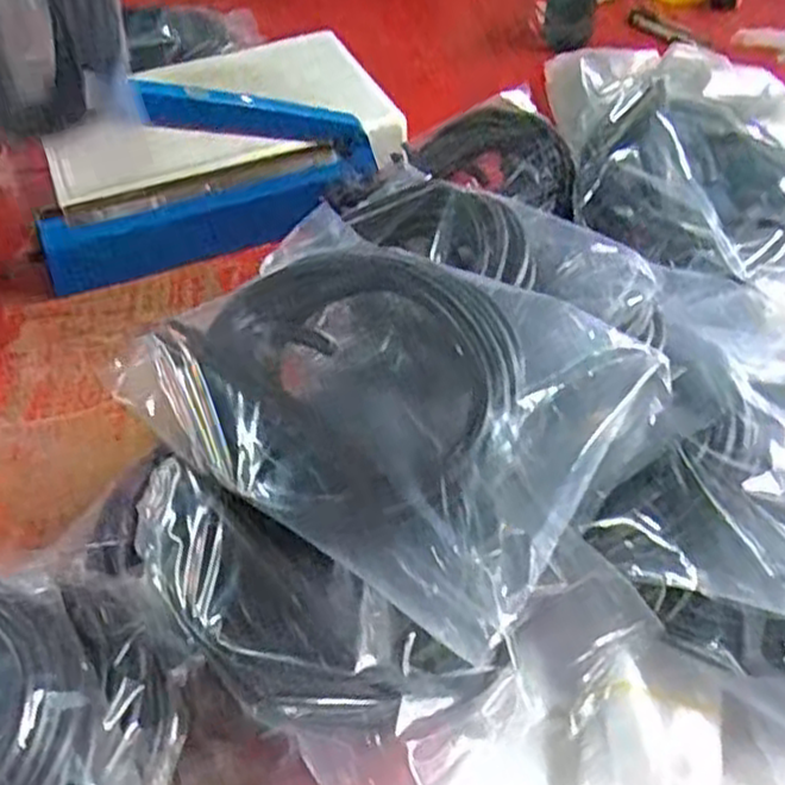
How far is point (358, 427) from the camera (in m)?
0.563
